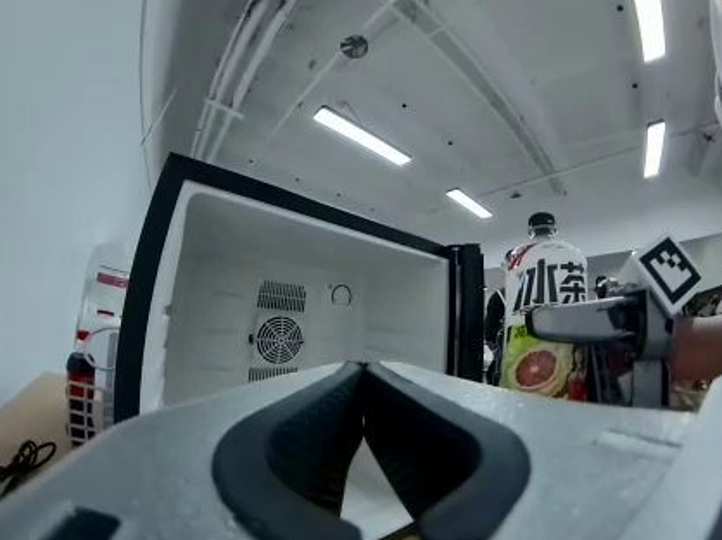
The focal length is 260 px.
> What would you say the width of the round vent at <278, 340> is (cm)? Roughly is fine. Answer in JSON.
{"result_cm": 8}
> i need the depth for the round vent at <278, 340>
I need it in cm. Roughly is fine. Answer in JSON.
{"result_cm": 43}
